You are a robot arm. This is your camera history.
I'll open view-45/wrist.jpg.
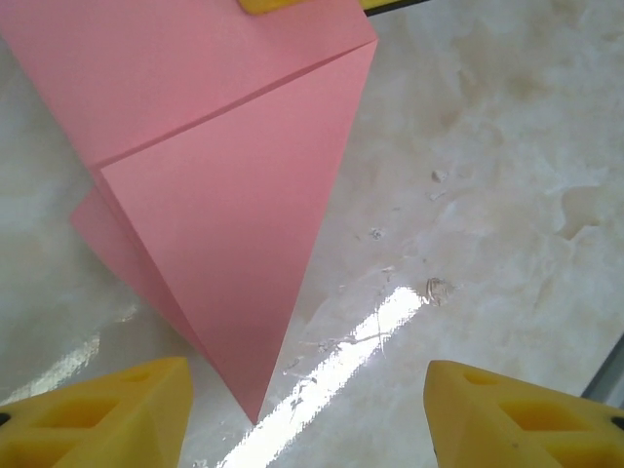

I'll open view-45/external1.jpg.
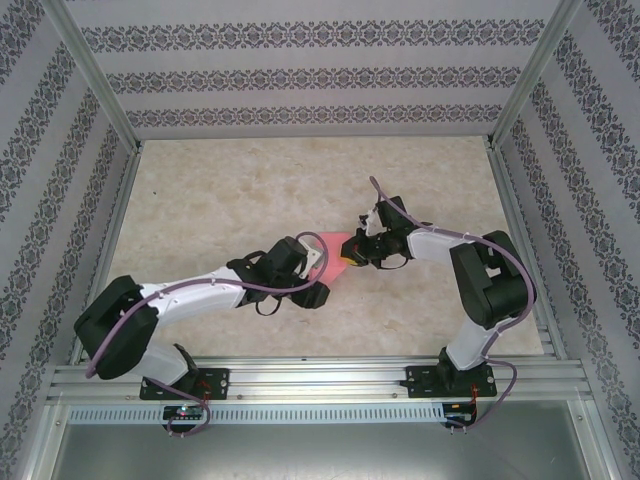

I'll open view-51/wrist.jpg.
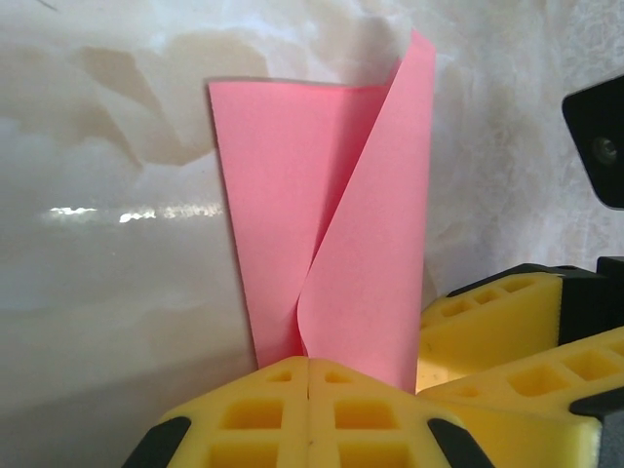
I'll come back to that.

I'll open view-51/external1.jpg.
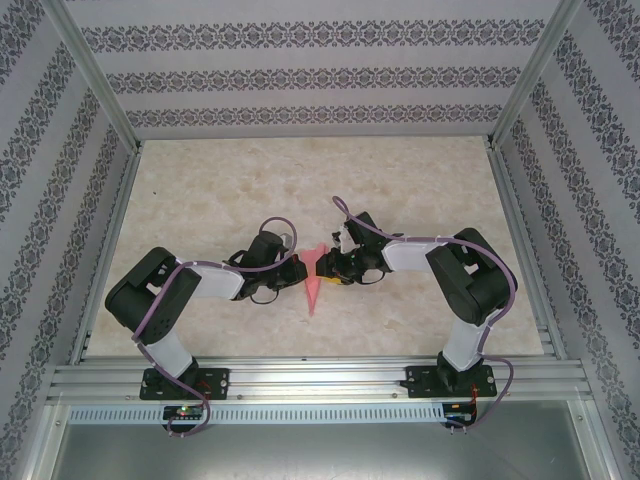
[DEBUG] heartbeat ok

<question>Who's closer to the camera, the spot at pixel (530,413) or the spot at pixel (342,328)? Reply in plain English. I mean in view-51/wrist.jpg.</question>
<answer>Comparing how far the spot at pixel (530,413) and the spot at pixel (342,328) are from the camera, the nearer is the spot at pixel (530,413).</answer>
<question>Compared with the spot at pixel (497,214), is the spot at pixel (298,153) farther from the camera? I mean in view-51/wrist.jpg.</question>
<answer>no</answer>
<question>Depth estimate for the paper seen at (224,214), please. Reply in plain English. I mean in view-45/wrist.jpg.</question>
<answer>The paper seen at (224,214) sits 10.6 cm from the camera.</answer>
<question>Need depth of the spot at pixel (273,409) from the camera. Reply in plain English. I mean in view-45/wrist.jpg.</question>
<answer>The camera depth at the spot at pixel (273,409) is 15.5 cm.</answer>
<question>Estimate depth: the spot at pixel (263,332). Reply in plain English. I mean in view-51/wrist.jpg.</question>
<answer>The distance from the camera to the spot at pixel (263,332) is 9.3 cm.</answer>
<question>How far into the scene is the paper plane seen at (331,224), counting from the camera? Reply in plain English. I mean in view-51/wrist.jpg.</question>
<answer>The paper plane seen at (331,224) appears at a camera distance of 10.2 cm.</answer>
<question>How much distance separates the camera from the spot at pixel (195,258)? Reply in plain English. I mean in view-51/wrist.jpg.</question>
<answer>The spot at pixel (195,258) sits 8.1 cm from the camera.</answer>
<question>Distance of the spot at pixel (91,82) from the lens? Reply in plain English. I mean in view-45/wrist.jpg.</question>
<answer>The camera depth at the spot at pixel (91,82) is 9.8 cm.</answer>
